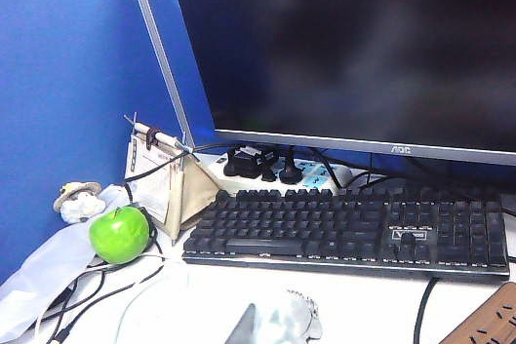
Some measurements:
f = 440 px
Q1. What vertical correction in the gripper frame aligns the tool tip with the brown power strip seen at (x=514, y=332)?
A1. 29.3 cm down

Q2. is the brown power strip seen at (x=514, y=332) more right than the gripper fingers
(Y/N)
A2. Y

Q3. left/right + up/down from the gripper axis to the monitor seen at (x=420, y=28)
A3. 12.5 cm to the right / 6.8 cm down

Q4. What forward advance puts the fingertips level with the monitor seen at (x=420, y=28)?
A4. 39.5 cm

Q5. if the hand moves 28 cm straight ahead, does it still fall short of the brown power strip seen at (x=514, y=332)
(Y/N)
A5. N

